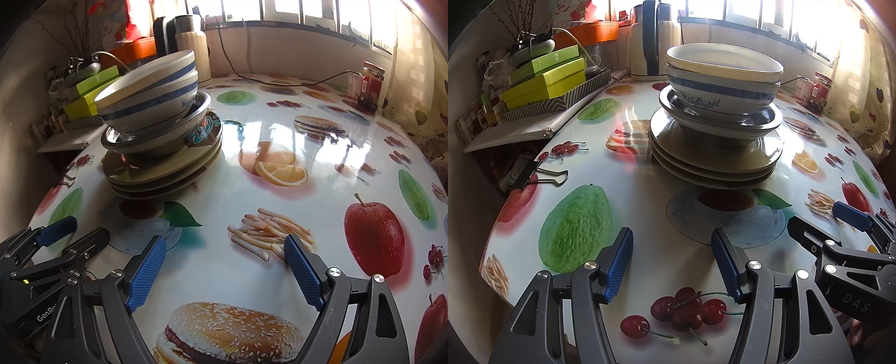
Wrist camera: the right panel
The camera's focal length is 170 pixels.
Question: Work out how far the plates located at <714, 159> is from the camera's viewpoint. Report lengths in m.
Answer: Approximately 0.136 meters.

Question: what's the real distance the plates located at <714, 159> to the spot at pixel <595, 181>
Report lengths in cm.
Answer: Best guess: 11.6 centimeters.

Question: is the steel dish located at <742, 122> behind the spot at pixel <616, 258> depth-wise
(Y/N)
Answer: Y

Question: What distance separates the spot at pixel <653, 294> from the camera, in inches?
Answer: It's roughly 3.9 inches from the lens.

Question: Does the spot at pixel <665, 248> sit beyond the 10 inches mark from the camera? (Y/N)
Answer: N

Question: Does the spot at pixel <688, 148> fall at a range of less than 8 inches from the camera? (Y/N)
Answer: Y

